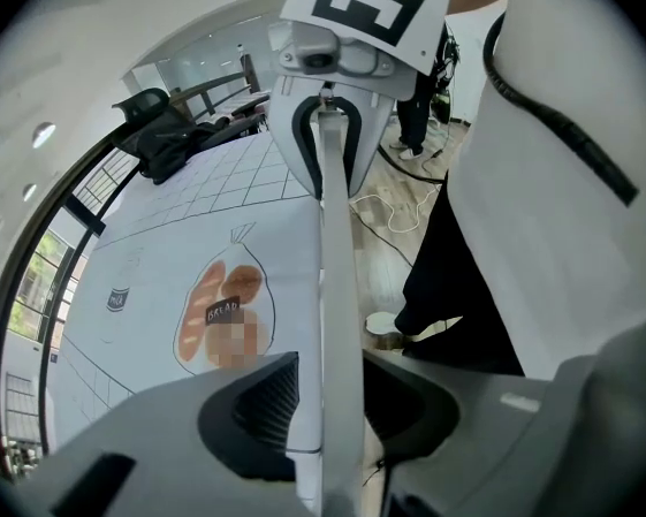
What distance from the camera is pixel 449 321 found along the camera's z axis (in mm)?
792

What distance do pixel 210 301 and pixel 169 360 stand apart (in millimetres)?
92

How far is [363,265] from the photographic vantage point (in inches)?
40.80

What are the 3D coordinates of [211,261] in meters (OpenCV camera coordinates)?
(-0.156, 0.003, 0.220)

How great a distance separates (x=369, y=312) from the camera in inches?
34.75

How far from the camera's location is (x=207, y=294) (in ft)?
0.632

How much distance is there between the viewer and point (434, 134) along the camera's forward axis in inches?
79.27

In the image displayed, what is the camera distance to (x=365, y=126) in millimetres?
126

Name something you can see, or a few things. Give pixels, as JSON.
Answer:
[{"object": "chair", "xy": [145, 106]}]

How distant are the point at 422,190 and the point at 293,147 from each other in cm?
156.8

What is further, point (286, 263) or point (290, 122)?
point (286, 263)

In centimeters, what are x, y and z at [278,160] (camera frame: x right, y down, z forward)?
(-9.4, -20.9, 34.2)

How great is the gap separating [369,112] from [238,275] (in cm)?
21.7

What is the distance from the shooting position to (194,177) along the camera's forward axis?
1.232 ft

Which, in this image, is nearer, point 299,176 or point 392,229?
point 299,176

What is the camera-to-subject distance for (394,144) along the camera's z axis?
182.1cm

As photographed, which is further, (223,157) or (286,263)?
(223,157)

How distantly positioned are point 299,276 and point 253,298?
58 mm
